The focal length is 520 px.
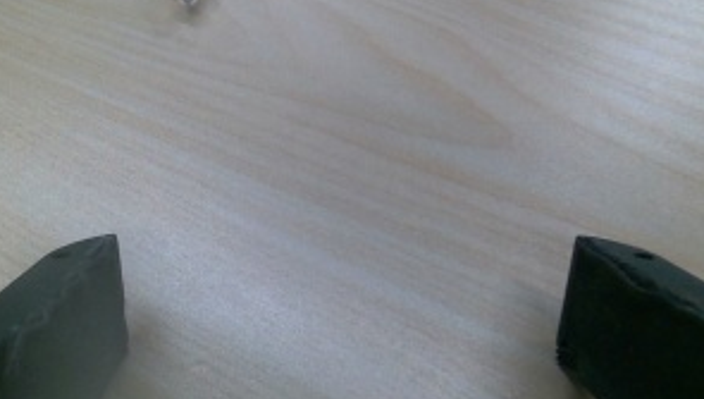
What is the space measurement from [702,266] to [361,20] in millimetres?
100

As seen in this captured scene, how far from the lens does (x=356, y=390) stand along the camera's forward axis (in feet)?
0.31

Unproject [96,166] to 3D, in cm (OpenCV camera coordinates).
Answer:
(-5.9, -0.8, 11.5)

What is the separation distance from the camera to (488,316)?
4.15 inches

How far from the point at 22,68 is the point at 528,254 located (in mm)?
132

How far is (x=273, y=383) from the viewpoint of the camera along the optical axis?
0.310ft

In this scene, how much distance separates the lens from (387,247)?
11.1 cm

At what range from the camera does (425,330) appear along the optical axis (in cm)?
10.3

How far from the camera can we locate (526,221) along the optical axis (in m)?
0.12

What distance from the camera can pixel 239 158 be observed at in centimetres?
12.0

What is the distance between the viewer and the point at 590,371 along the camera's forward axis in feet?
0.29

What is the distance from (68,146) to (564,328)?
0.11m

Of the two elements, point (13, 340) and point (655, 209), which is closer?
point (13, 340)

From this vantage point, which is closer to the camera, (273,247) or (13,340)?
(13,340)

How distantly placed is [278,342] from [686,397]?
0.210 feet

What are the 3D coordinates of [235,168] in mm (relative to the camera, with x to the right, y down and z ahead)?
(-27, -7, 118)

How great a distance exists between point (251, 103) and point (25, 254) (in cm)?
6.2

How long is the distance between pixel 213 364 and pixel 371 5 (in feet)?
0.35

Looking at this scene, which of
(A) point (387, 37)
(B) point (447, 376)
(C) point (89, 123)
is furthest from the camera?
(A) point (387, 37)

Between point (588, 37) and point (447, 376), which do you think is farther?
point (588, 37)

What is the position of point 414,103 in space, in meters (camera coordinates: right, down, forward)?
(0.015, -0.023, 0.132)

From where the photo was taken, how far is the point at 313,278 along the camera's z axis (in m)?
0.11

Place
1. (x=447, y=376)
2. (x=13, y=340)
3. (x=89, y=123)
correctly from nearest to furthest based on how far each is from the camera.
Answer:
(x=13, y=340)
(x=447, y=376)
(x=89, y=123)
